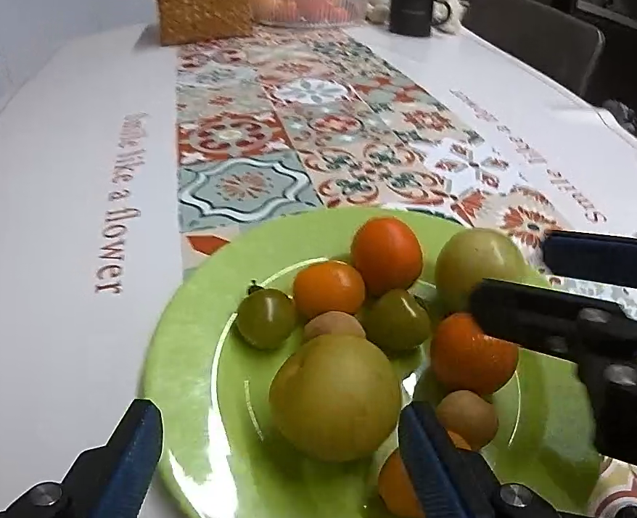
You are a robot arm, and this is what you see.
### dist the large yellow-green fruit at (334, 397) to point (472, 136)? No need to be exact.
36 centimeters.

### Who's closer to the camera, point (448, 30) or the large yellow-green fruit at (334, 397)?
The large yellow-green fruit at (334, 397).

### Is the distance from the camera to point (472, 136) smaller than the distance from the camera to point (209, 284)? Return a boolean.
False

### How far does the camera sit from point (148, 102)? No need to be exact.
47 centimeters.

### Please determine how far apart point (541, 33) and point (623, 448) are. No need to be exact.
84 centimeters.

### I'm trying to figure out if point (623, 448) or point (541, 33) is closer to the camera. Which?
Point (623, 448).

